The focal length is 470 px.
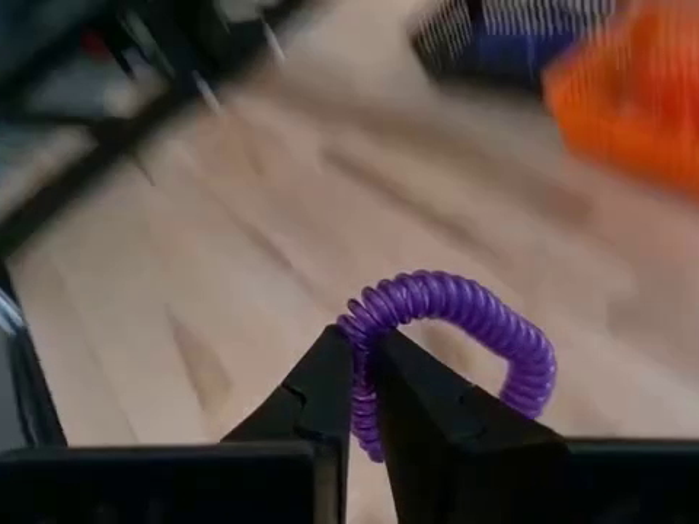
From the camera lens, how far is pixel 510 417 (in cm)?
6.6

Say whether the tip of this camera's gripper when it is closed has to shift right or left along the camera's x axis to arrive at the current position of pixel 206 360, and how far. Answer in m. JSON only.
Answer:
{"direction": "left", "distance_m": 0.112}

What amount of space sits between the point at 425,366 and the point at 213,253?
1.172 feet

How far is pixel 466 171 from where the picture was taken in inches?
14.63

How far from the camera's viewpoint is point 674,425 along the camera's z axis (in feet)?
0.789

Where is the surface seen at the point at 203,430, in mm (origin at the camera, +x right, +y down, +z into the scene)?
(-102, 117, 320)

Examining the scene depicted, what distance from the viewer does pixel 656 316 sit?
271 mm

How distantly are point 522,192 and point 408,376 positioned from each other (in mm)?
296

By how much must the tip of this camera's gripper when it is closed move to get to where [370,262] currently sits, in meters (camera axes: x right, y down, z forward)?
(0.012, -0.018, 0.243)

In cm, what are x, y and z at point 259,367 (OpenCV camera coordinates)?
(-6.4, 7.5, 33.4)

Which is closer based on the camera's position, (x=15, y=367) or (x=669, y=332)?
(x=669, y=332)

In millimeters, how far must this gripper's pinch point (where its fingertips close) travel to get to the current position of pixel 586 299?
225

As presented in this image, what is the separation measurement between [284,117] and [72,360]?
310mm

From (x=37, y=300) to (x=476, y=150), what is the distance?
17.73 inches

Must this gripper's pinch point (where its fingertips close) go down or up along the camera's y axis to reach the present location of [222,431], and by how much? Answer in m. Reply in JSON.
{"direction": "down", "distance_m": 0.097}

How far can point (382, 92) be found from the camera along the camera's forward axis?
1.504 ft

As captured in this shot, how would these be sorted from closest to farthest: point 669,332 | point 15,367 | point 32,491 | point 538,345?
point 32,491 < point 538,345 < point 669,332 < point 15,367

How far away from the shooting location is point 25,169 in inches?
23.49

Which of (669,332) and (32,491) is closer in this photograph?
(32,491)

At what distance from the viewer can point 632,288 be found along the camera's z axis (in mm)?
284

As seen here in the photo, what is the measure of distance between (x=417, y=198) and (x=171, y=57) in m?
0.378

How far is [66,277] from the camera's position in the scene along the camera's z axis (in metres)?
0.470

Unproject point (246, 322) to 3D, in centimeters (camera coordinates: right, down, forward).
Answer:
(-8.0, 4.7, 36.0)

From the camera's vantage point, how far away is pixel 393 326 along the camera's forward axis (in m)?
0.101

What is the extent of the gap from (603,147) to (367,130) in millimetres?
193

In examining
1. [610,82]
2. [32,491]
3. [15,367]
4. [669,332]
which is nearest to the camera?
[32,491]

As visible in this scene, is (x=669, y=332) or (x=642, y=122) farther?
(x=642, y=122)
